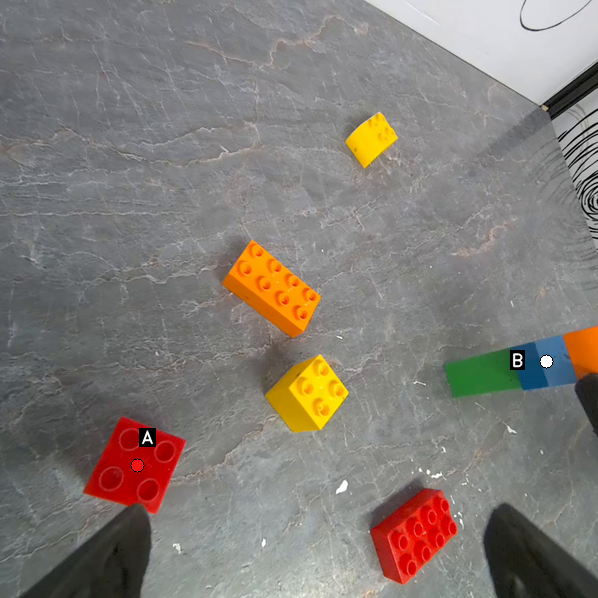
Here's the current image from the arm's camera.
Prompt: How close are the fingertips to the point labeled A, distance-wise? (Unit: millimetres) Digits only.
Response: 103

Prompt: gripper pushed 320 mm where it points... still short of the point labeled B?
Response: No.

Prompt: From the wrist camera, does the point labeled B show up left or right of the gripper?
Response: right

